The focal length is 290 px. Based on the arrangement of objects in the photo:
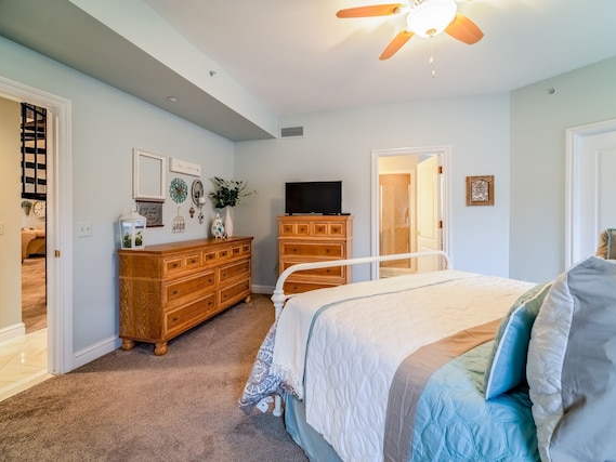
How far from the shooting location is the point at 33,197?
2.56 meters

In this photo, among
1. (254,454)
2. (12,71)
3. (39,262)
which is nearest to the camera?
(254,454)

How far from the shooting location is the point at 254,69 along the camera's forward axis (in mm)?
2956

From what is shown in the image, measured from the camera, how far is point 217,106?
306cm

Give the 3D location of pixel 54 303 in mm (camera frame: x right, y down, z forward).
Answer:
(-1899, 544, 2208)

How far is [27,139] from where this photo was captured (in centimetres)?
256

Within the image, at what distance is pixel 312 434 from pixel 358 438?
1.49 ft

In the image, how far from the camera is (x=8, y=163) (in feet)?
8.82

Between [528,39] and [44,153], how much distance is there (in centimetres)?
419

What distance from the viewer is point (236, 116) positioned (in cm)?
335

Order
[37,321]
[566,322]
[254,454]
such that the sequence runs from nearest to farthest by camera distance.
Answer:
[566,322], [254,454], [37,321]

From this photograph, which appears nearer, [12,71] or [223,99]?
[12,71]

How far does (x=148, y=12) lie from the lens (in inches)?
81.5

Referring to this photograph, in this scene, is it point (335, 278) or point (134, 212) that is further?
point (335, 278)

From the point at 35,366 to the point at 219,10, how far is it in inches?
121

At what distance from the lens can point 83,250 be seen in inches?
93.5

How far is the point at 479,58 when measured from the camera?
2.74 metres

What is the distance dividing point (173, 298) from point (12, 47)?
205 centimetres

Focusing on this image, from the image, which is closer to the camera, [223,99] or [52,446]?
[52,446]

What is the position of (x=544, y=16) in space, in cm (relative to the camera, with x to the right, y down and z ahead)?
(176, -160, 218)

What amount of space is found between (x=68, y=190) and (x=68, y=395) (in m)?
1.44

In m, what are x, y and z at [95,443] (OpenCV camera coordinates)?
(-1.12, 1.12, 1.55)

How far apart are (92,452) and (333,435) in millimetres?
1283
